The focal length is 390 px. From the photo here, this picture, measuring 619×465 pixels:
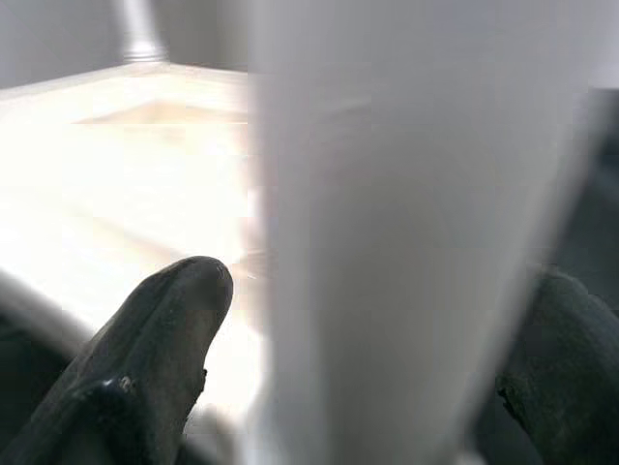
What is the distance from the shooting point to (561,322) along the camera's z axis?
0.072 m

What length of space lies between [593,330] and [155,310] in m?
0.076

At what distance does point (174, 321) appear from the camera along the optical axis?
66mm

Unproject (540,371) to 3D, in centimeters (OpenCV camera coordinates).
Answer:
(4.2, 2.6, 7.1)

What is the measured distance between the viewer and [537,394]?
0.072m

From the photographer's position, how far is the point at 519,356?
74 millimetres

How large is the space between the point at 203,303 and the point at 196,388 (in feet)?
0.063

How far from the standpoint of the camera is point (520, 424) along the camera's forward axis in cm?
7.9

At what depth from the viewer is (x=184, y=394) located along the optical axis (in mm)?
72

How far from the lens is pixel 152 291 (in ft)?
0.266

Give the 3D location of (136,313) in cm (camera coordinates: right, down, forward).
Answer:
(-3.2, 1.6, 7.2)

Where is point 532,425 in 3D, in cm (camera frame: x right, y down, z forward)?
(4.2, 3.7, 7.3)

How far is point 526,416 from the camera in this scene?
75 mm

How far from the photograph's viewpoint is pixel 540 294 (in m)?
0.077
